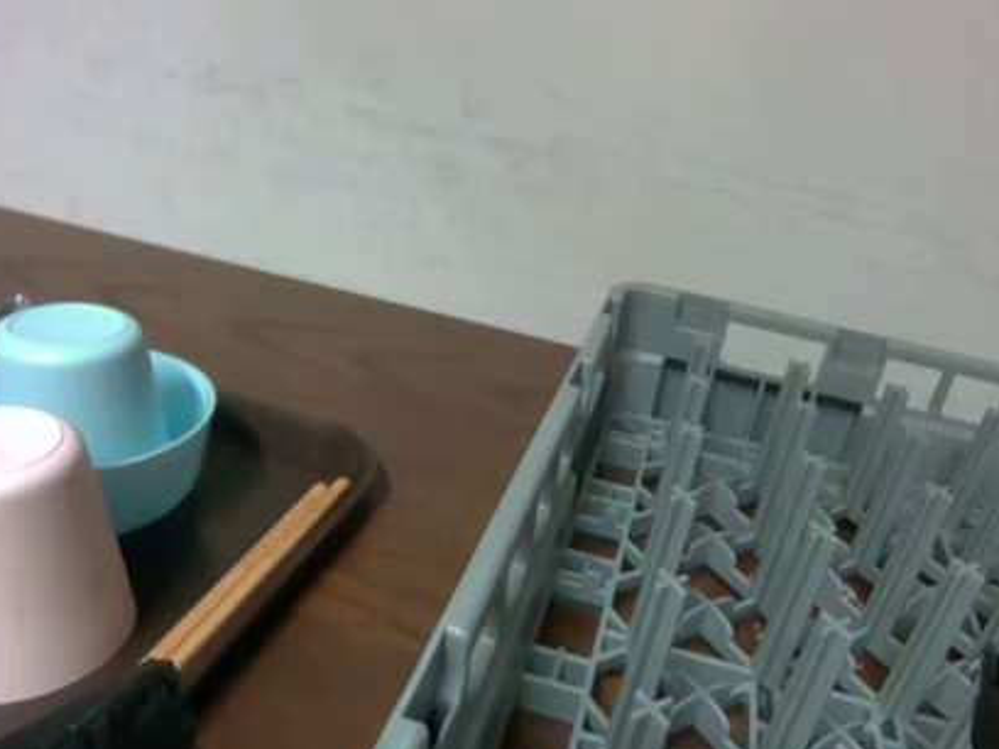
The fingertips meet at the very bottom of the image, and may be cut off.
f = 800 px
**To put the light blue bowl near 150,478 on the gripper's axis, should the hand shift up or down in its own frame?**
Down

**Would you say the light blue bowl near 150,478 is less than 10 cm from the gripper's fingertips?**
No

